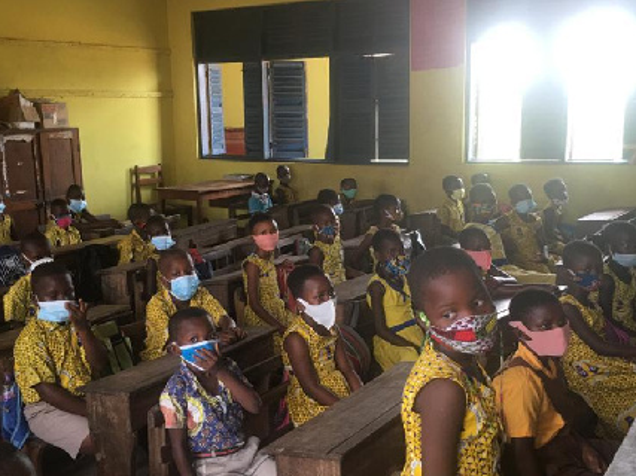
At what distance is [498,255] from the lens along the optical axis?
6.21 m

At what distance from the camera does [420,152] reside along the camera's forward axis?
1014 centimetres

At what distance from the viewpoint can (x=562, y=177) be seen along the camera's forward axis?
9257 millimetres

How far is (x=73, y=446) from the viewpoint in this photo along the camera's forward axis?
3407mm

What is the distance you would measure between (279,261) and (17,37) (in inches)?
244

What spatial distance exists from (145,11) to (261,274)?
25.8 feet

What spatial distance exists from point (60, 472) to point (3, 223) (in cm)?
438

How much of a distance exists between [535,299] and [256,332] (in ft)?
5.07

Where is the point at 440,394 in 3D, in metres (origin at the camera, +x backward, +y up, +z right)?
(-1.76, -0.35, 0.27)

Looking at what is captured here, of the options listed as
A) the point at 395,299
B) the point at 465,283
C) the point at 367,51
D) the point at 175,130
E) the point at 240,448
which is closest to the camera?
the point at 465,283

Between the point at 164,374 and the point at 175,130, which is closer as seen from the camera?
the point at 164,374

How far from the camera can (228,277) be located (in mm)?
5060

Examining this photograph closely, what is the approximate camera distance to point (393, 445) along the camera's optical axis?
2639mm

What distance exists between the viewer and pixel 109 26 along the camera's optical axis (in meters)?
11.0

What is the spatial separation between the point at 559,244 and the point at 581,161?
7.08ft

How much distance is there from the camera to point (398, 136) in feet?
34.1

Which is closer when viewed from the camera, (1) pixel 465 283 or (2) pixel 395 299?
(1) pixel 465 283

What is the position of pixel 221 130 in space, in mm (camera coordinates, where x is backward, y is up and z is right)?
(-12191, 1657, -1488)

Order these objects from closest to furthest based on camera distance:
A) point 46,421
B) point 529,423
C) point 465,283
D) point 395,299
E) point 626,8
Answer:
point 465,283, point 529,423, point 46,421, point 395,299, point 626,8

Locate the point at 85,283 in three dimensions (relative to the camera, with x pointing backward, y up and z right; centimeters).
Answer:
(-674, -39, -199)

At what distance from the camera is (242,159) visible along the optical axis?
11.7m

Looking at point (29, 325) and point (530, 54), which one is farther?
point (530, 54)

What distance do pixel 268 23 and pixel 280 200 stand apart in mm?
2484
